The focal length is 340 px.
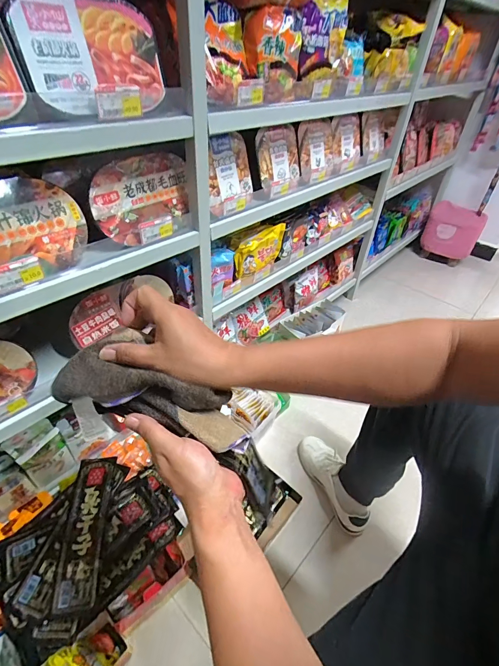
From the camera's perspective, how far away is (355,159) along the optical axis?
93.9 centimetres

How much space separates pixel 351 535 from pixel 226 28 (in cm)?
103.4

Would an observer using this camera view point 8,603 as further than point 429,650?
Yes

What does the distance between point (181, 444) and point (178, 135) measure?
1.560 ft

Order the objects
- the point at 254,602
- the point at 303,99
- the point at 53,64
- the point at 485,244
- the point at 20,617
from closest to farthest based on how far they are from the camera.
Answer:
the point at 254,602 → the point at 53,64 → the point at 20,617 → the point at 303,99 → the point at 485,244

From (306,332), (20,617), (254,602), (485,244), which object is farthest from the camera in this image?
(485,244)

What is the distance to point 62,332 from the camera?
68.0 centimetres

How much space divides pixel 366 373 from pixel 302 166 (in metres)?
0.67

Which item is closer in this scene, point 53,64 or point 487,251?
point 53,64

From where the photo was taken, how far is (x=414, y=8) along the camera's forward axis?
1.947 ft

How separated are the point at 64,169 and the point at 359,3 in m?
0.58

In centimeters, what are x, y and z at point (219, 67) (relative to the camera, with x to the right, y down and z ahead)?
(-4.7, -41.1, 52.1)

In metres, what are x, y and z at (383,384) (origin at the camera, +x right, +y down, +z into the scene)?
(0.136, 0.052, 0.342)

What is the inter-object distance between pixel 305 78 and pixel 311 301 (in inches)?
27.77

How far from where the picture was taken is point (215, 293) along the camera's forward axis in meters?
0.83

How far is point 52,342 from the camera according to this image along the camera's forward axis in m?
0.67

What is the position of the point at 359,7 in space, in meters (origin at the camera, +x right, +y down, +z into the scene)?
(0.193, -0.571, 0.591)

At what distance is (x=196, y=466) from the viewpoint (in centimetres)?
30.9

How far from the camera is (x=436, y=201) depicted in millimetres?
1488

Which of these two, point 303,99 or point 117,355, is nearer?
point 117,355

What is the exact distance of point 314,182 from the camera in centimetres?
86.8

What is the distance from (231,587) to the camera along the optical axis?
264mm

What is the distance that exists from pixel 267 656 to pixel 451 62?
3.701ft
